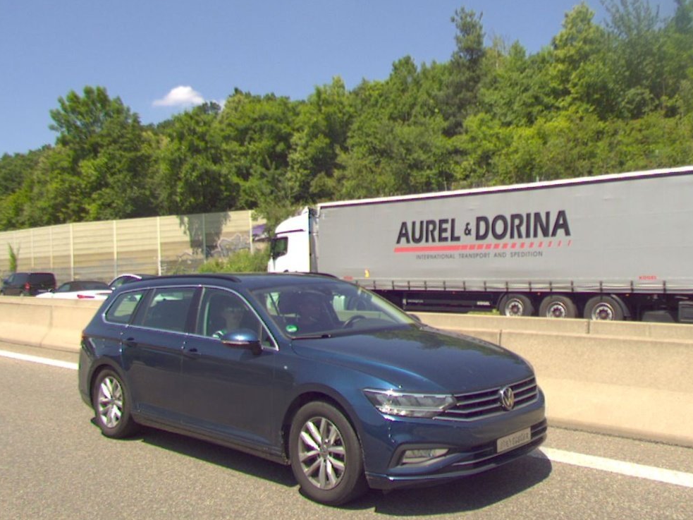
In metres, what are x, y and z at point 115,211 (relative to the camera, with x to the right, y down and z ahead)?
(-19.80, -4.06, 62.04)

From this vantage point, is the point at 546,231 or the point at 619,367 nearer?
the point at 619,367

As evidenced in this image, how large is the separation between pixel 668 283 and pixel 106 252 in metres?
51.9

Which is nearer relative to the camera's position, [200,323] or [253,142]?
[200,323]

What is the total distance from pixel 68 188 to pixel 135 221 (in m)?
8.21

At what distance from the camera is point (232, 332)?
5.54 m

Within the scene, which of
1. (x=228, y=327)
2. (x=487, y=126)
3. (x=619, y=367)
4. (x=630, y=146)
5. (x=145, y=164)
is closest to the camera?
(x=228, y=327)

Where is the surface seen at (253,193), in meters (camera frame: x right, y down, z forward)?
(-7.56, -5.30, 58.24)

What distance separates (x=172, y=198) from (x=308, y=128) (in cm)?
1274

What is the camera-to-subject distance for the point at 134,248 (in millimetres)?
59486

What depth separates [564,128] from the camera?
38025mm

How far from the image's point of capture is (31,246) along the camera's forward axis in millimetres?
66785

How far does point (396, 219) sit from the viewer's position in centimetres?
2232

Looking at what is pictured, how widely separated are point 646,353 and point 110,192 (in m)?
60.0

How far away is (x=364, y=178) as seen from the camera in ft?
155

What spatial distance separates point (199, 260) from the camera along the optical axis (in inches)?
2282

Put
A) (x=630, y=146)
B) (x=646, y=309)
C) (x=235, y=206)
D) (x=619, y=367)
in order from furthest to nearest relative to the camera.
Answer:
1. (x=235, y=206)
2. (x=630, y=146)
3. (x=646, y=309)
4. (x=619, y=367)

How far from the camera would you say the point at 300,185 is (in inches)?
2221

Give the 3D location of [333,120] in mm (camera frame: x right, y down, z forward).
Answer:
(-968, -10570, 54946)

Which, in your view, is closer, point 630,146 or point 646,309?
point 646,309

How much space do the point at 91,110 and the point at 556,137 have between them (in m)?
44.1

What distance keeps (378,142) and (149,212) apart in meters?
27.2

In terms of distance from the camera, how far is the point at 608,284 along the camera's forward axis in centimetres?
1733
